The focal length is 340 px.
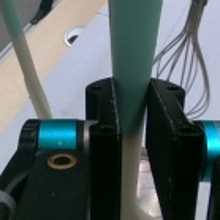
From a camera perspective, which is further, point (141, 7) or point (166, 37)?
point (166, 37)

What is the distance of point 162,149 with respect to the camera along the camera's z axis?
8.5 centimetres

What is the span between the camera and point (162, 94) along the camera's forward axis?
9.3 centimetres

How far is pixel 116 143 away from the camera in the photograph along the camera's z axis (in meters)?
0.076

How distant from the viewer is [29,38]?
0.567m

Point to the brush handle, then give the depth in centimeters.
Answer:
(139, 4), 8.3 centimeters

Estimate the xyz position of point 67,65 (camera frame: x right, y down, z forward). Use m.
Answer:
(-0.065, -0.068, 0.519)

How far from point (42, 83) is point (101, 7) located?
195mm

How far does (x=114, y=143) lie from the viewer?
2.99 inches

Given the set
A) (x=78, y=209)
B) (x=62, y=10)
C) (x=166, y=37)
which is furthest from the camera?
(x=62, y=10)

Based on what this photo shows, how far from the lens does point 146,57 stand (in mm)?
95

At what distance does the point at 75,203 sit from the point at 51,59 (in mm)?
493

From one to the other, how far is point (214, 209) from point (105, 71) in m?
0.444

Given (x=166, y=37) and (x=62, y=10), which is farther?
(x=62, y=10)

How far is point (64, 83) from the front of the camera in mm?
501

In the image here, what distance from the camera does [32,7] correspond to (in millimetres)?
1554

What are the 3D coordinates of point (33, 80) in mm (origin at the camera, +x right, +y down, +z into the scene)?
(-40, -16, 177)
